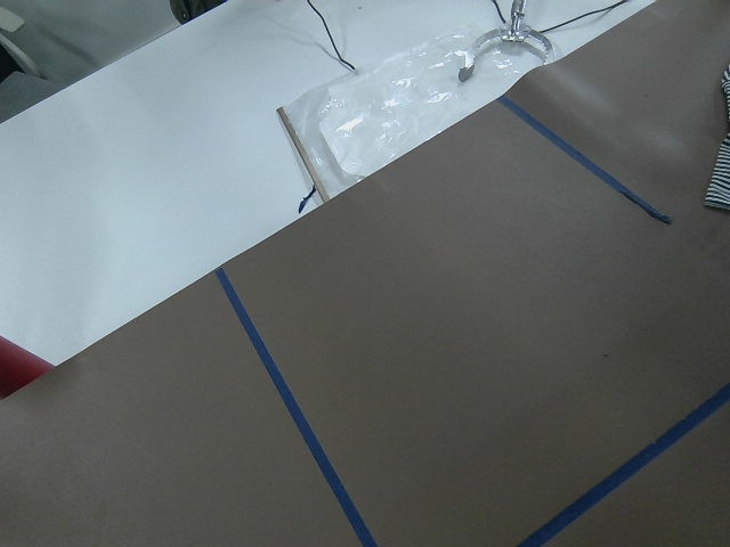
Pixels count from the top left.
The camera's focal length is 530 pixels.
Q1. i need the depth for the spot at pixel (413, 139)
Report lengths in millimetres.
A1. That's 786 mm.

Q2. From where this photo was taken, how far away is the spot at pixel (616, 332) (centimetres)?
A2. It's 48.0 cm away.

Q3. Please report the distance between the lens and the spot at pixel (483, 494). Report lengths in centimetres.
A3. I'd estimate 43.3 cm.

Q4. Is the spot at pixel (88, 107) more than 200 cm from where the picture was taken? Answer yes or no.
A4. no

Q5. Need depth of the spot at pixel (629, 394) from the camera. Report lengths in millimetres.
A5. Close to 451 mm.

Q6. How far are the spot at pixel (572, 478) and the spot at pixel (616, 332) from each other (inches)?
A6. Close to 5.5 in.

